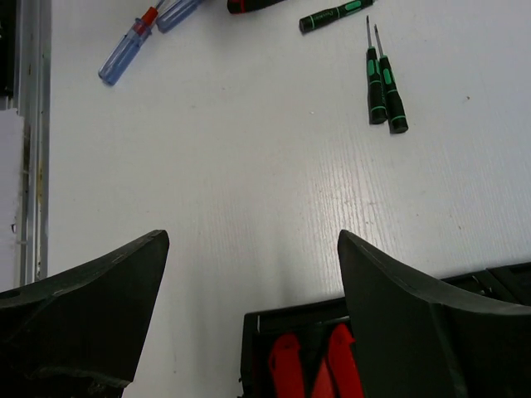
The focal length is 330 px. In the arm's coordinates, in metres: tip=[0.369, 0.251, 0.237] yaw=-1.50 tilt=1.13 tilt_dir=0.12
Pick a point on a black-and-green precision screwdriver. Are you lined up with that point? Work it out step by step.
Black-and-green precision screwdriver: at (393, 101)
Going straight down, the gripper lands at: (280, 264)
Offset right in the picture ≈ 0.131 m
Offset up in the picture ≈ 0.182 m
Picture right, in the arm's axes = (cos(yaw), sin(yaw)) = (cos(-1.50), sin(-1.50)) = (0.071, -0.997)
Picture up, in the arm's axes = (-sin(yaw), cos(yaw)) = (0.997, 0.071)
Move = offset right · picture right + offset up · picture up = 0.131 · (0.071, -0.997) + 0.182 · (0.997, 0.071) = (0.191, -0.118) m
Goal = tip + move = (0.369, 0.251) + (0.191, -0.118) = (0.560, 0.133) m
Distance to move = √(0.191² + (-0.118)²) = 0.225 m
Lined up (within 0.02 m)? 0.225 ≥ 0.02, so no
